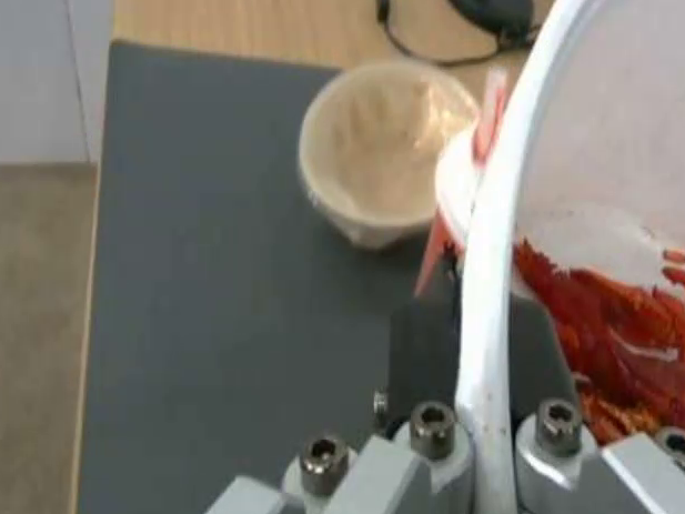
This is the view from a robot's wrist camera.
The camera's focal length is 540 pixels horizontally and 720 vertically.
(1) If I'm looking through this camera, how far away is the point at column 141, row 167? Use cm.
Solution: 50.8 centimetres.
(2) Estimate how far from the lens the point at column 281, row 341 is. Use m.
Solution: 0.444 metres.
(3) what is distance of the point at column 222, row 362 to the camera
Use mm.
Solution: 425 millimetres.
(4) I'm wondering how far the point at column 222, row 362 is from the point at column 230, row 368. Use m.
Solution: 0.007 metres.
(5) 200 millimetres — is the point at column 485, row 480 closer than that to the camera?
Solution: Yep.
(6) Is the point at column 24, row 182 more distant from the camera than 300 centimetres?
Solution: Nope.
